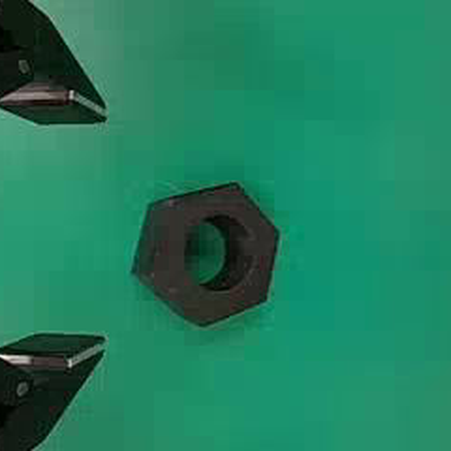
**Find the depth of the nut.
1. 250 mm 2. 130 mm 3. 928 mm 4. 481 mm**
1

**How broad is the nut?
1. 46 mm 2. 22 mm 3. 98 mm**
3

